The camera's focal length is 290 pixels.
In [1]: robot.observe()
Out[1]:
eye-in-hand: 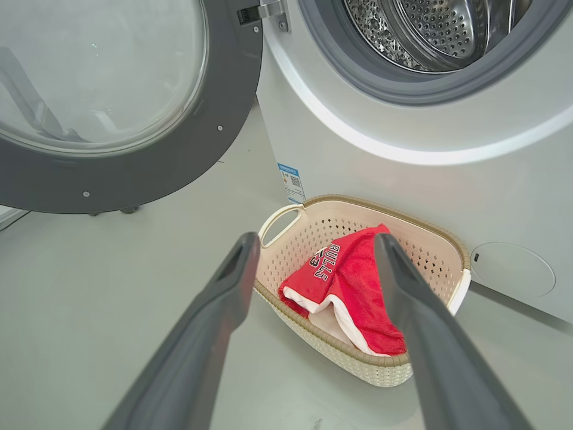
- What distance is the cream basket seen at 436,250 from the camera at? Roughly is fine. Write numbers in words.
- Forty-one centimetres
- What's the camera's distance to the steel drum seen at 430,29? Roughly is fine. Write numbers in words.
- Sixty-one centimetres
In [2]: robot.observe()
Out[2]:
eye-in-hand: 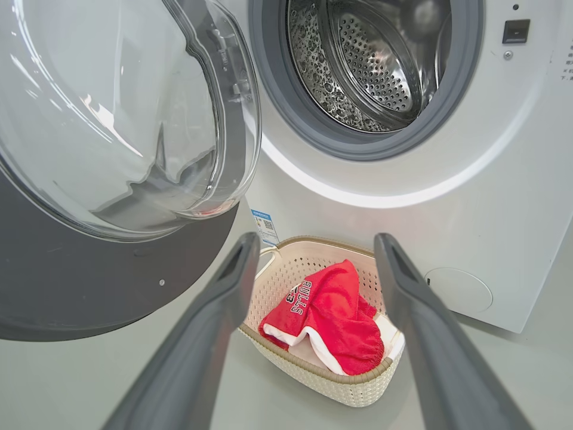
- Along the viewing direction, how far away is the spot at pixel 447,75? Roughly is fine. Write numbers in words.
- Thirty centimetres
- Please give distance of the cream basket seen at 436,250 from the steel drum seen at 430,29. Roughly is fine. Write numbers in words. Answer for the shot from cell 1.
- Fifty-one centimetres
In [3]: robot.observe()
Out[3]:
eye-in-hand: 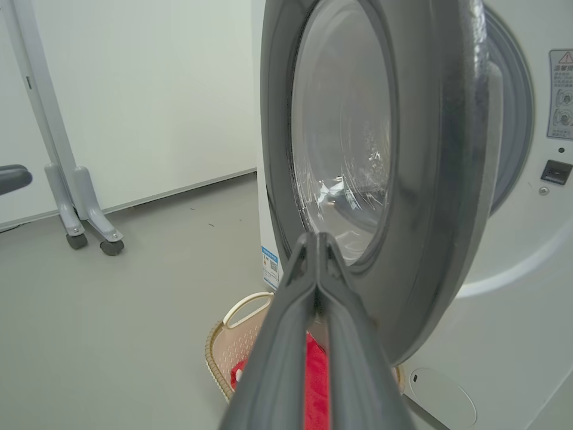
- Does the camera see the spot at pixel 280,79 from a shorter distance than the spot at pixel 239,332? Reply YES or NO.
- YES
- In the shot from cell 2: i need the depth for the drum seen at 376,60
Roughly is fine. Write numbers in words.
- Thirty-seven centimetres
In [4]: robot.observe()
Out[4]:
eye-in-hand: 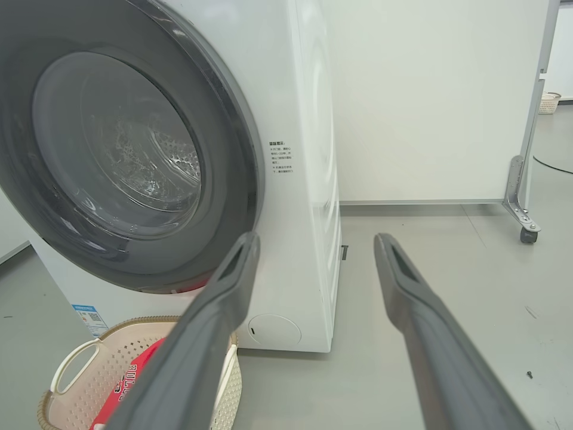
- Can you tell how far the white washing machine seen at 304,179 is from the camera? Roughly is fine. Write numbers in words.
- Forty centimetres
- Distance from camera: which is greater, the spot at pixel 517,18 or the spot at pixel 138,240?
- The spot at pixel 517,18
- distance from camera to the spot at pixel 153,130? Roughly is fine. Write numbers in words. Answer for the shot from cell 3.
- Ninety-eight centimetres
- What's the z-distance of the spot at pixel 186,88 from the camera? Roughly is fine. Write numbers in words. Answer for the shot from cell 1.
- Thirty-eight centimetres
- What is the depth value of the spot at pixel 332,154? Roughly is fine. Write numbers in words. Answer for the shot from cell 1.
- Fifty centimetres
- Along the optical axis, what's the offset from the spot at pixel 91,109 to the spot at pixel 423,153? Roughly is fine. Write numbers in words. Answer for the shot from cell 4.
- Fifty-one centimetres
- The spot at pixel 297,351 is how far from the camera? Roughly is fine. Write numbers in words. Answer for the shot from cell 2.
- Forty-six centimetres
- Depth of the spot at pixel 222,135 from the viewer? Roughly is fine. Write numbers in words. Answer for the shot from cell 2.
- Thirty-two centimetres
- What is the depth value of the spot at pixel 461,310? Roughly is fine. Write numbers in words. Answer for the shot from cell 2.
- Forty-eight centimetres
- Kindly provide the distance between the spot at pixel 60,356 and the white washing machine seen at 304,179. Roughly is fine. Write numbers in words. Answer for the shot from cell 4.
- Seventy-six centimetres
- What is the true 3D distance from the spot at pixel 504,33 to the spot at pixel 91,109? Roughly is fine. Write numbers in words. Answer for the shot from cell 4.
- Ninety-six centimetres
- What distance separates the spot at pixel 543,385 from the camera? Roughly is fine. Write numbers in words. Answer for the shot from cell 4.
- Forty-eight centimetres
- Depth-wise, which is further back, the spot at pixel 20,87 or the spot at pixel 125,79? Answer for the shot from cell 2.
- The spot at pixel 125,79
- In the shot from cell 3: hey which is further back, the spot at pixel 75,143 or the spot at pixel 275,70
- The spot at pixel 75,143
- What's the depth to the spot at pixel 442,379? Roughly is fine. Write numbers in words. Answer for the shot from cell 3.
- Forty centimetres
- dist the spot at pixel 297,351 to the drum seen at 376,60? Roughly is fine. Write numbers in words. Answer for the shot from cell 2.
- Forty-four centimetres
